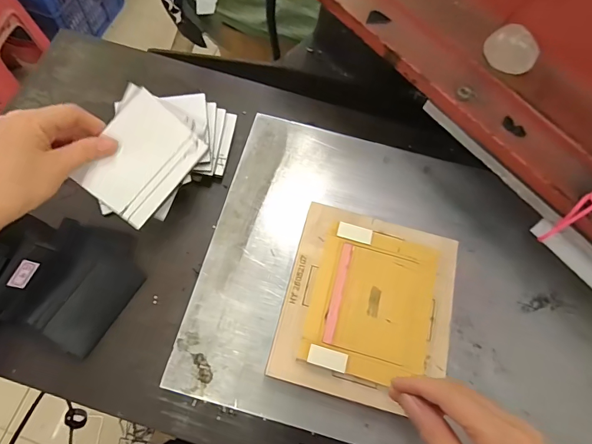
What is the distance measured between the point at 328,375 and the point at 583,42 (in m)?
0.380

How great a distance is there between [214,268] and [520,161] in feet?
1.024

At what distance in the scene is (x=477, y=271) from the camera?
0.436 metres

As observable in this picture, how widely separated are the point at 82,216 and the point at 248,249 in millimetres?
190

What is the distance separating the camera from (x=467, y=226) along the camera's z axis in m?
0.453

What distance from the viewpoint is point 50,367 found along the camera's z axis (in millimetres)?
373

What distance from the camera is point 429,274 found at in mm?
390

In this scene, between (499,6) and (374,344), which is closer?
(374,344)

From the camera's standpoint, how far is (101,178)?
36.2 centimetres

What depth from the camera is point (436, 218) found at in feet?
1.485

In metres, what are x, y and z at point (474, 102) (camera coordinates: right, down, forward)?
(0.173, -0.116, 0.392)

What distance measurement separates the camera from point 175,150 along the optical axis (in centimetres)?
38.6

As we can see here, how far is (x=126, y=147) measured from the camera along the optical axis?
36.9 cm

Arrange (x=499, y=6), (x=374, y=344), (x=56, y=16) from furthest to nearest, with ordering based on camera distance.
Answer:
(x=56, y=16), (x=499, y=6), (x=374, y=344)

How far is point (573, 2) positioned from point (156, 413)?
21.36 inches

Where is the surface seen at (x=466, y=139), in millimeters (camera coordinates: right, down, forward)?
(170, -82, 402)

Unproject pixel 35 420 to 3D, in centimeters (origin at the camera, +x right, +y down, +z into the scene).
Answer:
(-47.0, 35.8, 68.5)

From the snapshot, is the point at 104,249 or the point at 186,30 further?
the point at 186,30

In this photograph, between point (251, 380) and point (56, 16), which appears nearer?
point (251, 380)

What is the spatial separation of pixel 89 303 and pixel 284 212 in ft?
0.734

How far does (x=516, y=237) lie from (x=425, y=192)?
0.109 m

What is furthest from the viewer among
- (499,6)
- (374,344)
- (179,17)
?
(179,17)

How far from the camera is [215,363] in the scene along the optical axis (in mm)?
365
